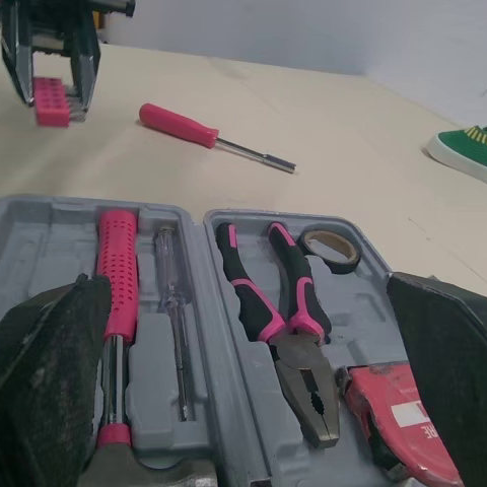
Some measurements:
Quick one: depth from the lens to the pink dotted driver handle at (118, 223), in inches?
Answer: Along the camera's viewing axis, the pink dotted driver handle at (118, 223) is 10 inches out.
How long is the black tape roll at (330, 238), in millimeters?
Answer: Taking its longest dimension, the black tape roll at (330, 238) measures about 45 millimeters.
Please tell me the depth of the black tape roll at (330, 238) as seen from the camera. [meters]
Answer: Measured from the camera, the black tape roll at (330, 238) is 0.30 meters away.
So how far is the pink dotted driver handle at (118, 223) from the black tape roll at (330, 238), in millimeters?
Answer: The Euclidean distance from the pink dotted driver handle at (118, 223) to the black tape roll at (330, 238) measures 155 millimeters.
